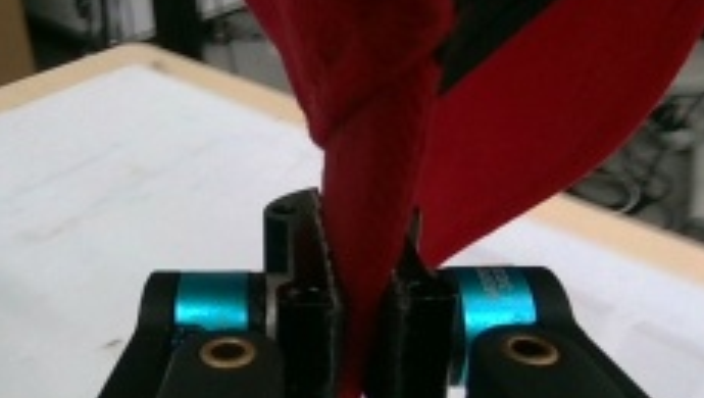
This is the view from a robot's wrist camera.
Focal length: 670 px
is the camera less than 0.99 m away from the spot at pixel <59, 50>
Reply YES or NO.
NO
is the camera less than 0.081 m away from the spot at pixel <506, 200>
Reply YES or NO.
NO
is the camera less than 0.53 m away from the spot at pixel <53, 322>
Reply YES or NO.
YES
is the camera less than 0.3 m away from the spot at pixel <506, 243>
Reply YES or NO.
NO
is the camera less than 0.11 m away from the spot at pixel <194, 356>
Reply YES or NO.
YES
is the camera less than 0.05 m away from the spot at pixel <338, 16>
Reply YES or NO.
NO
